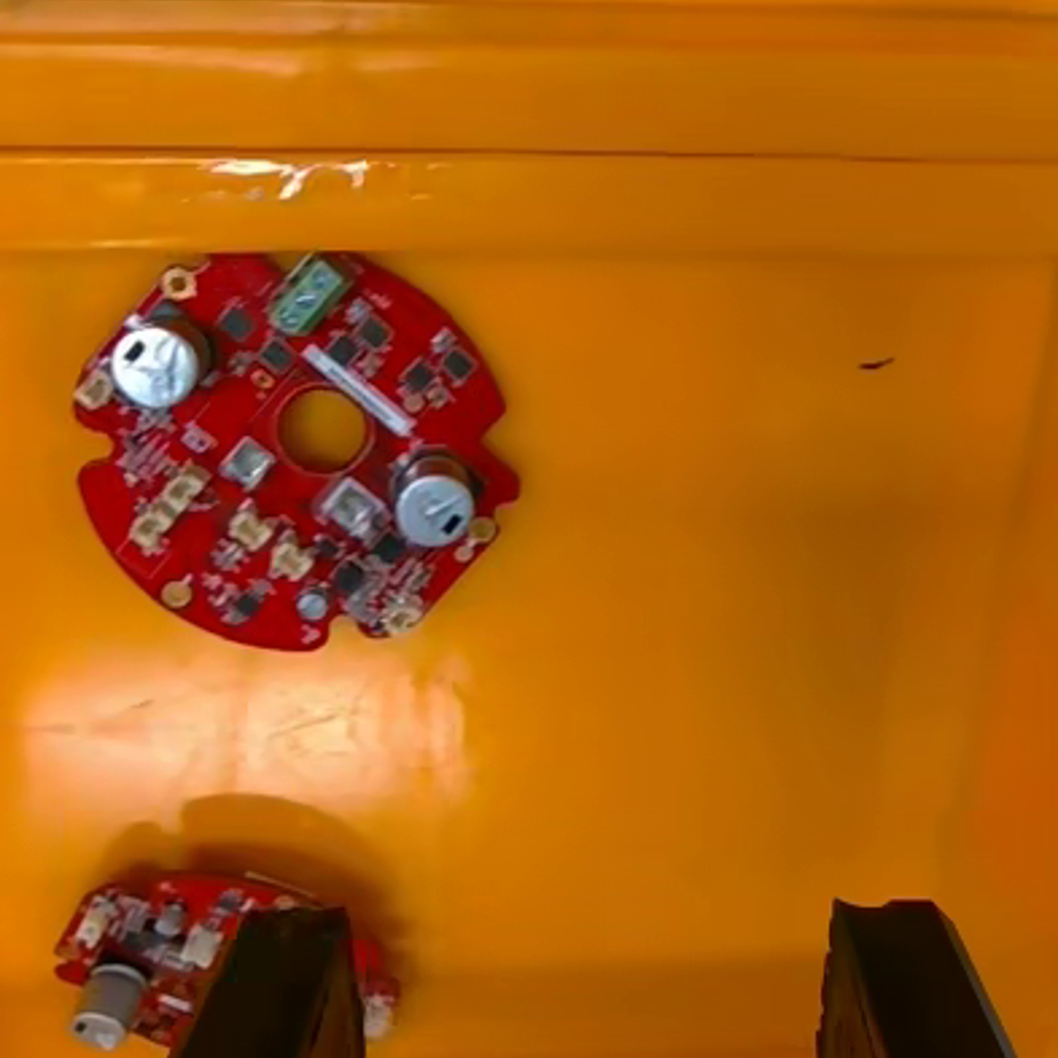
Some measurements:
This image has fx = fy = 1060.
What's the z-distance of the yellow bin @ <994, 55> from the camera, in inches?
6.1
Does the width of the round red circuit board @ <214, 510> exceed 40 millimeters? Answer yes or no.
yes
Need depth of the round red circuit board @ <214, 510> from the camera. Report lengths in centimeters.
23.3
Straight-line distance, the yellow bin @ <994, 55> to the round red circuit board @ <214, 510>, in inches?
7.0
